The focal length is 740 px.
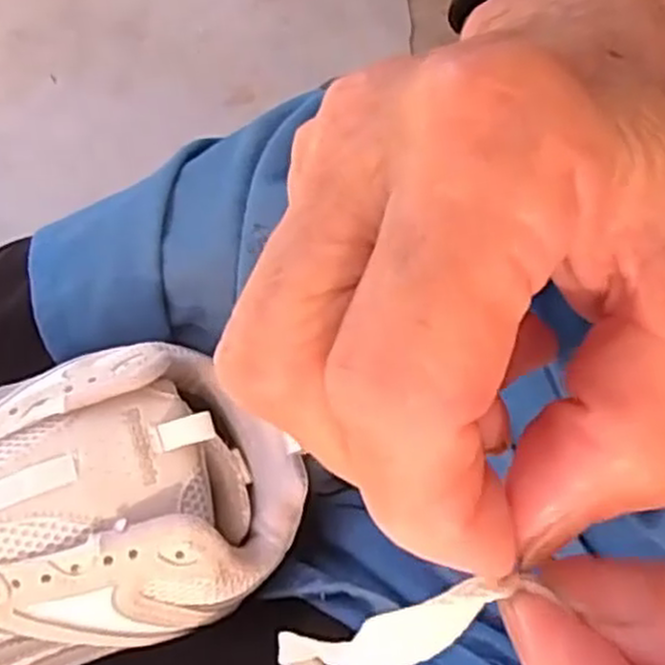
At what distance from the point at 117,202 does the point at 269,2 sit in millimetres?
559

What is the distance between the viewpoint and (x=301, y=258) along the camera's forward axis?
0.360ft

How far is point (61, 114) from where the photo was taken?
76.9 centimetres

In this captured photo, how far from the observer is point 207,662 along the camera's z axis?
316 mm

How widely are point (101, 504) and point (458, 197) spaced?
0.234 metres

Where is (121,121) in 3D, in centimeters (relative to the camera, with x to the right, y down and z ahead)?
(-23.1, -23.1, 76.6)

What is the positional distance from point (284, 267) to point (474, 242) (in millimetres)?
29

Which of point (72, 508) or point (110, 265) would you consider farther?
point (110, 265)

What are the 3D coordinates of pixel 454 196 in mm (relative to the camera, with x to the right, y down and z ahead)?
(16, -18, 97)

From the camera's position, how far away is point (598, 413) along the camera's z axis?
0.115 metres

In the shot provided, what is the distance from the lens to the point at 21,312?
0.359 metres

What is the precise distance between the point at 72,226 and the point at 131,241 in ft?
0.137

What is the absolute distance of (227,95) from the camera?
2.587 ft

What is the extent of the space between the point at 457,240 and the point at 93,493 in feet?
0.761

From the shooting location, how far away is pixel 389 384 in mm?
97

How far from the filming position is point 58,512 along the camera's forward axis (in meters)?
0.286

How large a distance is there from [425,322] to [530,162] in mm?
25

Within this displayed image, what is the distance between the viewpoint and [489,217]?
0.097 metres

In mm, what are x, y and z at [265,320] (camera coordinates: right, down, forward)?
(-10, -3, 108)
